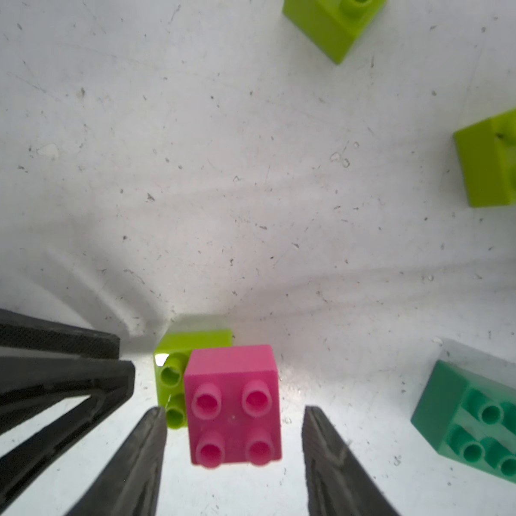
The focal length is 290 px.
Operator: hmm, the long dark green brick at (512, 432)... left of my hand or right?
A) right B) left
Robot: A)
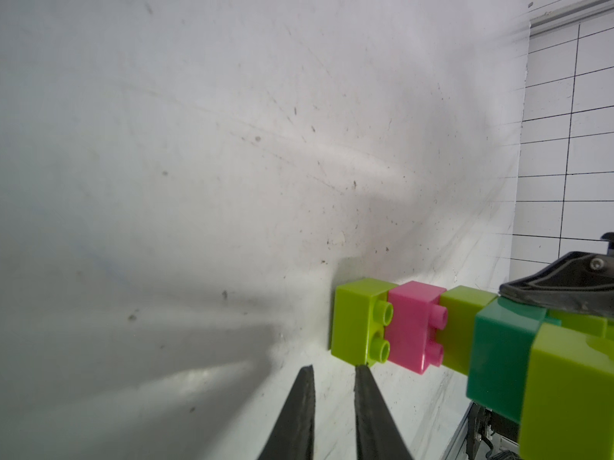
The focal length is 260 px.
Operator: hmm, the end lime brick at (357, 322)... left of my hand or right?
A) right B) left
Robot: A)
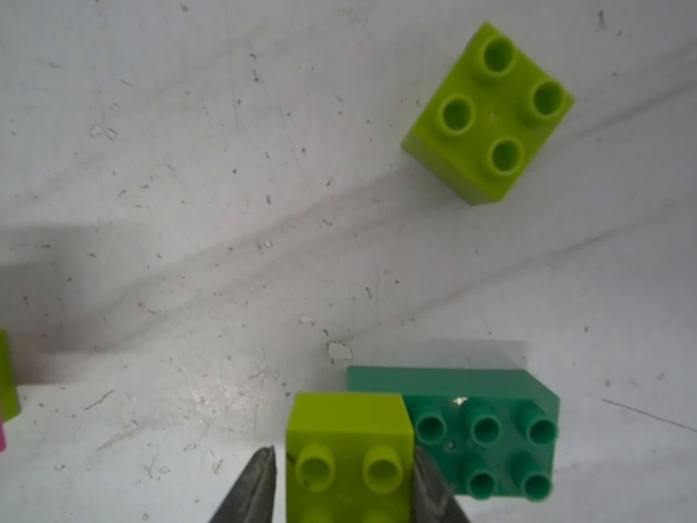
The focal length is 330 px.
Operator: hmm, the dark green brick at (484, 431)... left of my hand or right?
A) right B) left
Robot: A)
